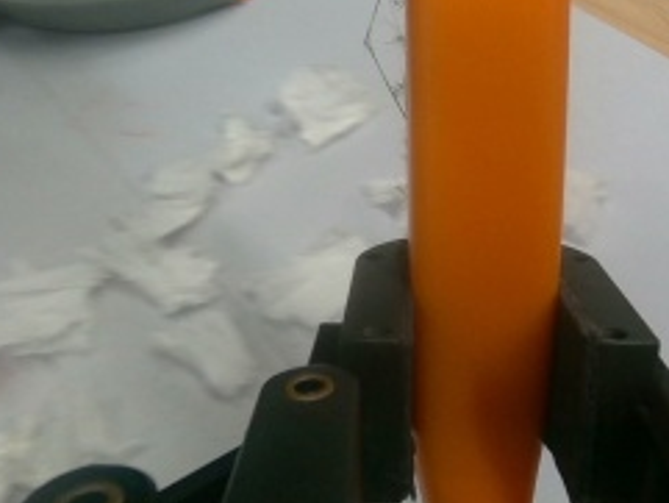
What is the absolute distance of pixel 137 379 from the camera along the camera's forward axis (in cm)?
25.6

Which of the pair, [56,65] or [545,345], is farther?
[56,65]

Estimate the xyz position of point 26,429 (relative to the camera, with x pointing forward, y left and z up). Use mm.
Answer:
(247, 116, -68)

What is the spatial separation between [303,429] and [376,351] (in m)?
0.016

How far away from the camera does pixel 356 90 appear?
0.345 m

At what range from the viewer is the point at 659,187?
0.291 meters

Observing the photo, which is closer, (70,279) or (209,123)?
(70,279)

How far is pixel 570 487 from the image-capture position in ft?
0.253

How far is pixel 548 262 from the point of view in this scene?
3.27 inches

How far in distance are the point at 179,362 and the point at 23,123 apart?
0.181m

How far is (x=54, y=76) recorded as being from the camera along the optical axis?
0.375 m

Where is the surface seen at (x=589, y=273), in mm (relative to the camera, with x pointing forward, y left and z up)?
(91, -40, -4)

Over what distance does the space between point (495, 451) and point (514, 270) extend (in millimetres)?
28

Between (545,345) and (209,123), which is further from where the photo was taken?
(209,123)

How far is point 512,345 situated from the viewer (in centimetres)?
8.5

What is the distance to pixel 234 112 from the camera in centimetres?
34.7

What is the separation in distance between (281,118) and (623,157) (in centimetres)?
18.7

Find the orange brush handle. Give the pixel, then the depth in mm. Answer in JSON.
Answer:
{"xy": [487, 134], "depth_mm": 80}
